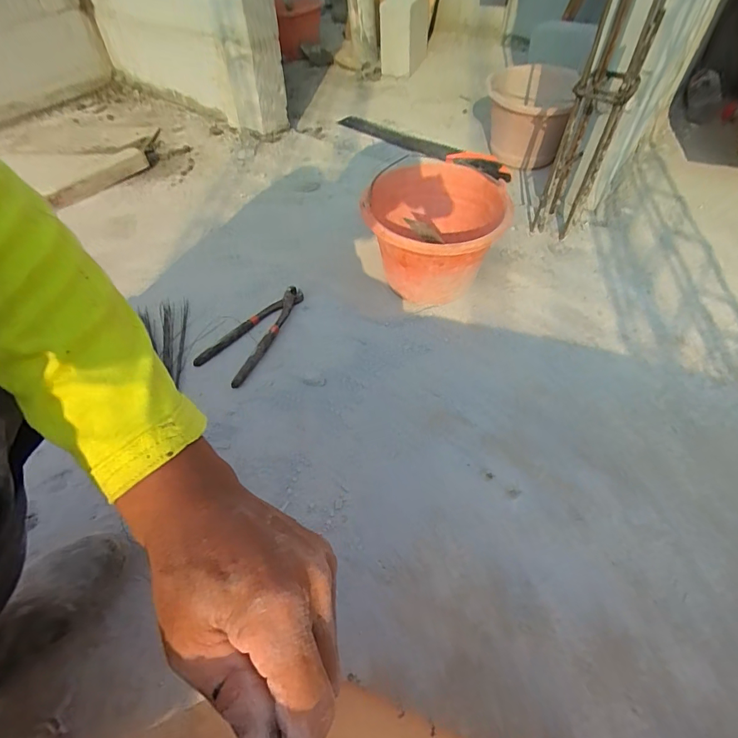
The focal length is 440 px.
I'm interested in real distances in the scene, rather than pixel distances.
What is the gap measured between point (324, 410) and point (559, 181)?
616 millimetres

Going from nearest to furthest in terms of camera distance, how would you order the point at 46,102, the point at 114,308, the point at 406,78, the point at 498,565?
the point at 114,308 < the point at 498,565 < the point at 406,78 < the point at 46,102

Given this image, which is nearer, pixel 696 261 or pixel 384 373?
pixel 384 373

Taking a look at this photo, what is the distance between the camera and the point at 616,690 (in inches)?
17.25

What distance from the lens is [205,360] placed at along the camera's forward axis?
71.0 centimetres

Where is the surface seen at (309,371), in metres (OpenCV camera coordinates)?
(-0.093, 0.004, 0.696)

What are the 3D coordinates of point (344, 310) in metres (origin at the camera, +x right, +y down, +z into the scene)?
(-0.044, -0.103, 0.784)

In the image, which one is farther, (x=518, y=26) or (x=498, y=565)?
(x=518, y=26)

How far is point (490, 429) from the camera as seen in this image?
0.623 metres

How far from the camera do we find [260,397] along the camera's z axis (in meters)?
0.679

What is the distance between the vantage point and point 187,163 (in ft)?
4.143

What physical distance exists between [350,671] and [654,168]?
1.165 metres

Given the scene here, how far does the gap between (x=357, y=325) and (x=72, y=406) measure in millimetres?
567

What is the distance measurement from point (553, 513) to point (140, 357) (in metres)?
0.502

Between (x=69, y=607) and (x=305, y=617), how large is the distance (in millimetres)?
429

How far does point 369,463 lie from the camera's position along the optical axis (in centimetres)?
60.0

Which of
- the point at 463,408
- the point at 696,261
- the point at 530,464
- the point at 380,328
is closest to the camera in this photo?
the point at 530,464

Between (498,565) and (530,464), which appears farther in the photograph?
(530,464)

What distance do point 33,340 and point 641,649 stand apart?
0.594 meters

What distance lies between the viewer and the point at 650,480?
1.872 ft

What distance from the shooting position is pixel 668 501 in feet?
1.812

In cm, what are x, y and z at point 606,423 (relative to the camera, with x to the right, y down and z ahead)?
(33.5, 7.6, 62.3)

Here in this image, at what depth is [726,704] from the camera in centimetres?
43.0
